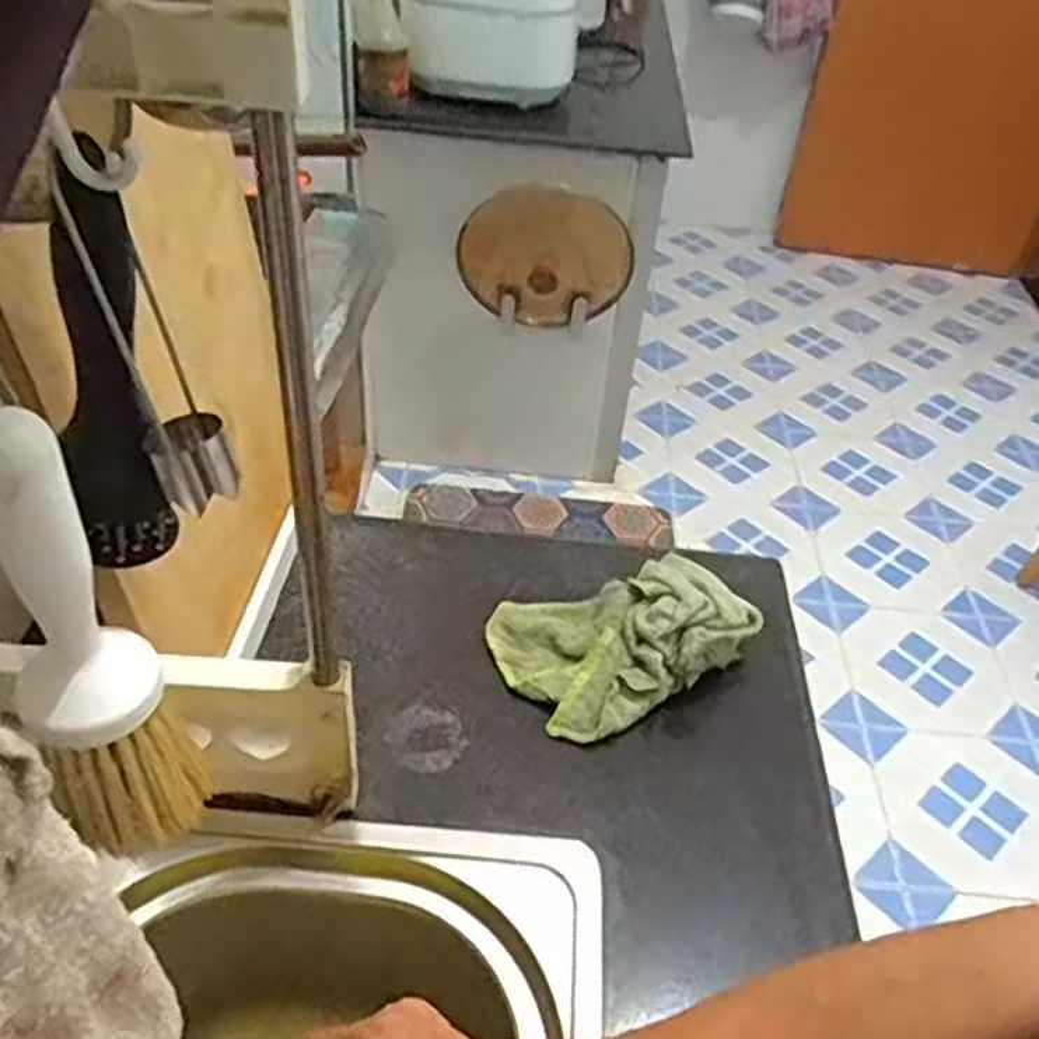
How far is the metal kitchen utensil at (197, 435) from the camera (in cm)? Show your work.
Opposite edges: (53, 166), (186, 514)
Real size ≈ 14.6 cm
Apparent size = √((186 − 53)² + (514 − 166)²) = 373 px
Focal length ≈ 940 px
Depth = focal length × real size / apparent size = 940 × 14.6 / 373 = 36.8 cm
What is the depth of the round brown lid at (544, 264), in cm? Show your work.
Opposite edges: (455, 255), (634, 255)
Real size ≈ 34.2 cm
Apparent size = 634 − 455 = 179 px
Depth = focal length × real size / apparent size = 940 × 34.2 / 179 = 179.6 cm
